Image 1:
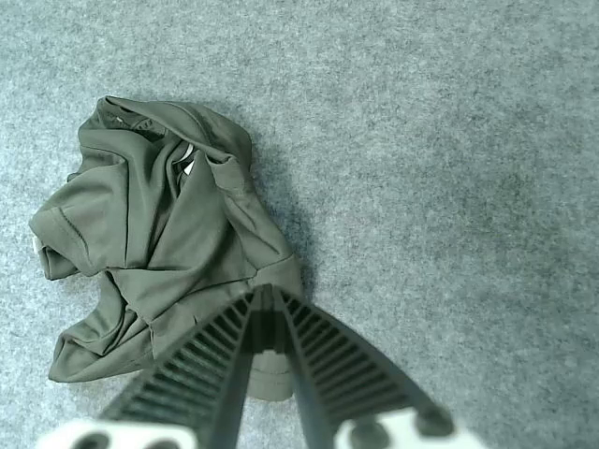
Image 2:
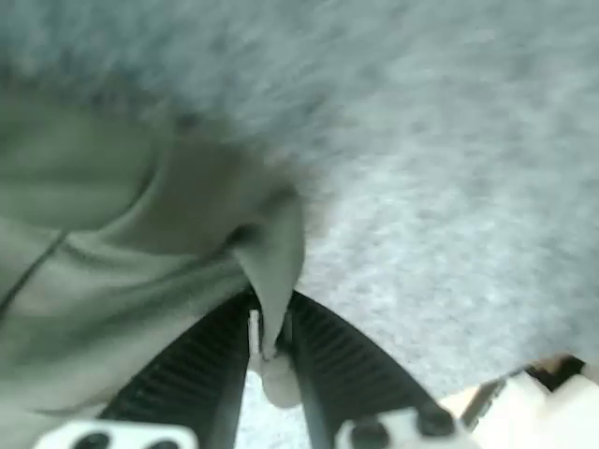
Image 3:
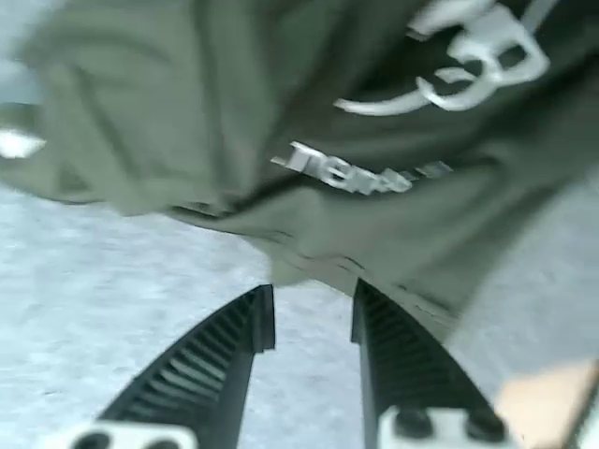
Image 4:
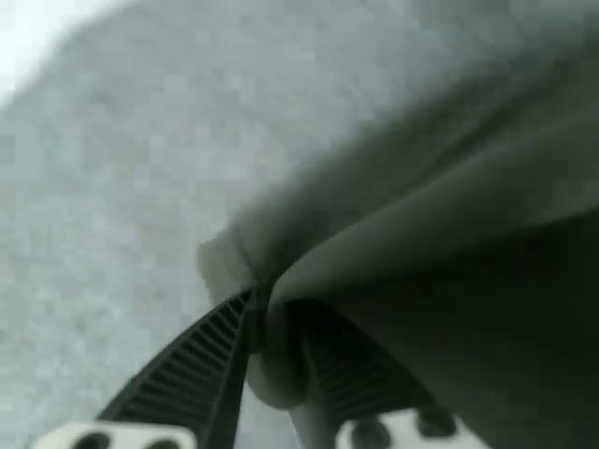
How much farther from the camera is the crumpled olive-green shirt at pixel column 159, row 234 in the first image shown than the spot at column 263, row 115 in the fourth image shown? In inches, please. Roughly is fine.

5 in

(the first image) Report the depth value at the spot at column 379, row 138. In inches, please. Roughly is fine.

12 in

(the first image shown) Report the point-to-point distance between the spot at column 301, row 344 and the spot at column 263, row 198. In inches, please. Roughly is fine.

9 in

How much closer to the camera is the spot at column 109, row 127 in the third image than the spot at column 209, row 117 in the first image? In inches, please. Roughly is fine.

5 in

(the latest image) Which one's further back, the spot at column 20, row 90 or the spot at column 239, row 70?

The spot at column 20, row 90

